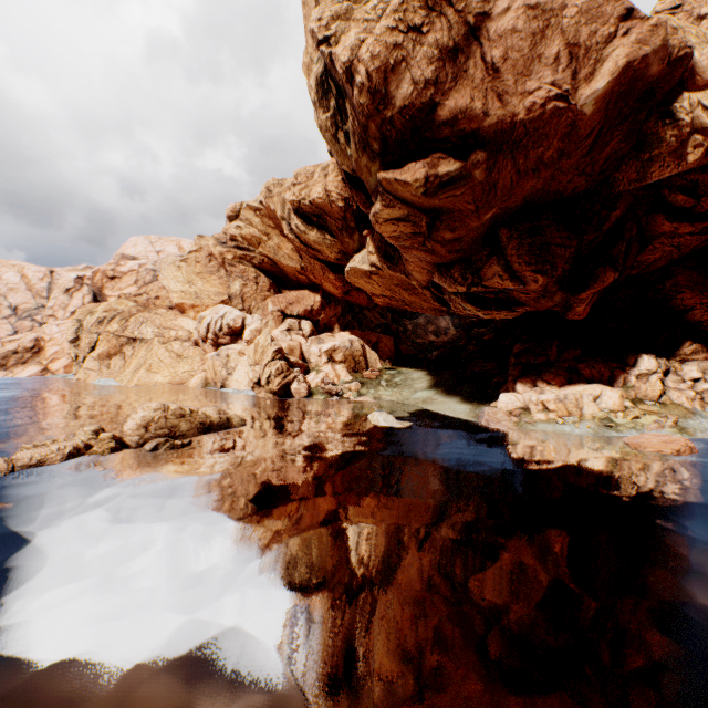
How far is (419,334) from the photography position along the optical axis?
7619 cm

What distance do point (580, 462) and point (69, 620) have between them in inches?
977

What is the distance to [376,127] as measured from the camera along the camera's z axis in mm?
23828

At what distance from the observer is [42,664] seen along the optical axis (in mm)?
7672

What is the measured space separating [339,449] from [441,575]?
13.4 m

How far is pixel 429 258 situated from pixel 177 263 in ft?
189

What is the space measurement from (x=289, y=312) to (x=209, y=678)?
51587mm

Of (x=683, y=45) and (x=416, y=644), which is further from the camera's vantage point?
(x=683, y=45)

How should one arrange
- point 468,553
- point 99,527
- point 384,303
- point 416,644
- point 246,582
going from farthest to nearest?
point 384,303
point 99,527
point 468,553
point 246,582
point 416,644

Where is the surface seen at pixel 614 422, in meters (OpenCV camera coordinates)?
(22.57, 5.89, 30.67)

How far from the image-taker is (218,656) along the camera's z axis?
795cm

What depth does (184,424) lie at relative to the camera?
25844 millimetres

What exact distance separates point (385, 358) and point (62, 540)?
5120 centimetres

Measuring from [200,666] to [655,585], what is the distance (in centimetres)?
1266

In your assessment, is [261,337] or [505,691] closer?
[505,691]

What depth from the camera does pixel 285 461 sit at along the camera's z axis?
21.1m

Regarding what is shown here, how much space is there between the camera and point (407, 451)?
23.5 meters

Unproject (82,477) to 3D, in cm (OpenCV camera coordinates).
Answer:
(-1395, 634, 1819)

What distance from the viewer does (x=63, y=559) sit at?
448 inches

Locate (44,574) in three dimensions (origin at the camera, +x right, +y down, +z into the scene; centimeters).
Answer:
(-926, 661, 1060)

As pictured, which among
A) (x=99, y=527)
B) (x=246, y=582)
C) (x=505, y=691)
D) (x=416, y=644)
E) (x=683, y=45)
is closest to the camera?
(x=505, y=691)

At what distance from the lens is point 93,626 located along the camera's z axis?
8.72m

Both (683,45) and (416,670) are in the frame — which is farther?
(683,45)
